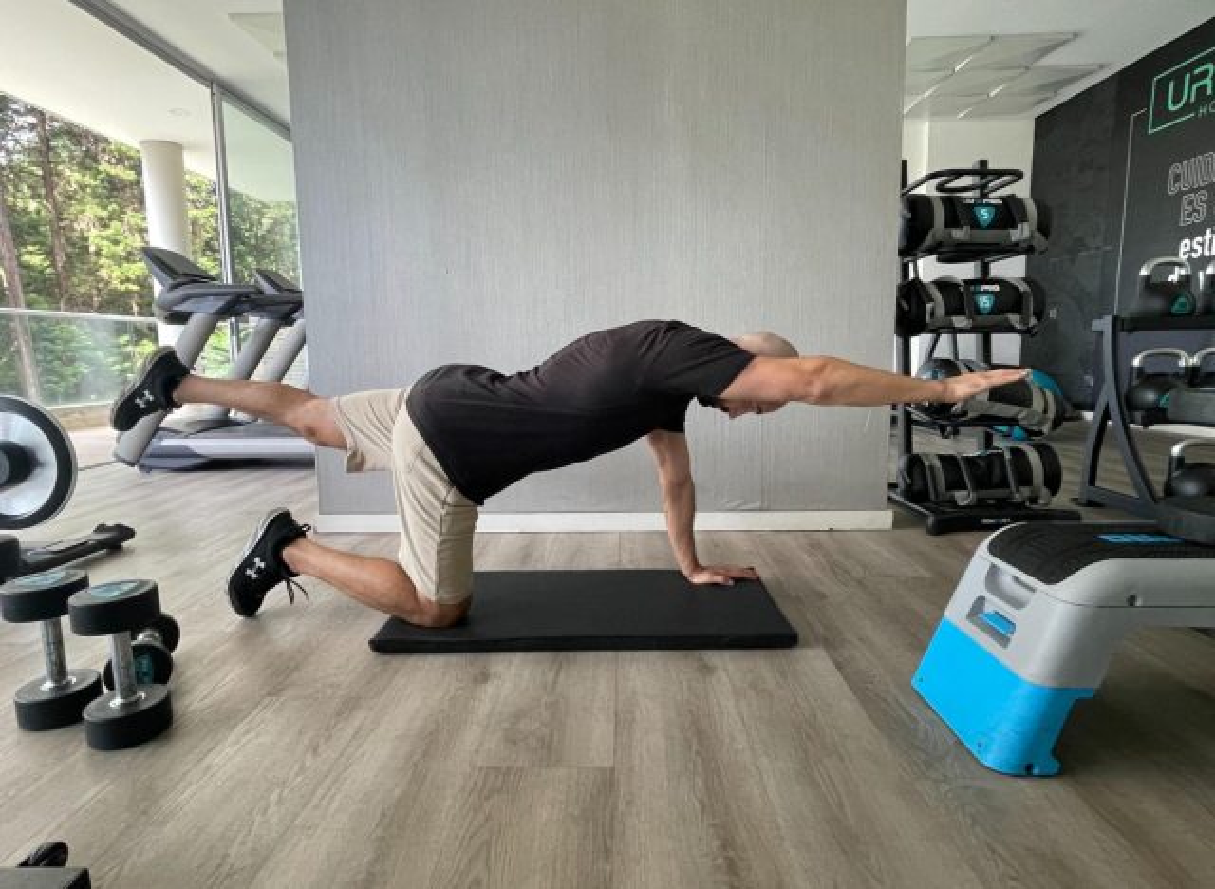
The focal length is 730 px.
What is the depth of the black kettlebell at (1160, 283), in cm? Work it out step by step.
Opposite edges: (1136, 288), (1195, 288)
True span ≈ 24.9 cm
Span in the image = 1195 − 1136 = 59 px
Distance from the camera = focal length × true span / span in the image = 730 × 24.9 / 59 = 308.1 cm
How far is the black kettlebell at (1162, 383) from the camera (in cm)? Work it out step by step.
Opposite edges: (1129, 381), (1190, 381)
True span ≈ 25.8 cm
Span in the image = 1190 − 1129 = 61 px
Distance from the camera = focal length × true span / span in the image = 730 × 25.8 / 61 = 308.8 cm
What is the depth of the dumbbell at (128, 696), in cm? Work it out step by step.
Opposite edges: (111, 581), (132, 748)
True span ≈ 32.9 cm
Span in the image = √((132 − 111)² + (748 − 581)²) = 168 px
Distance from the camera = focal length × true span / span in the image = 730 × 32.9 / 168 = 143.0 cm
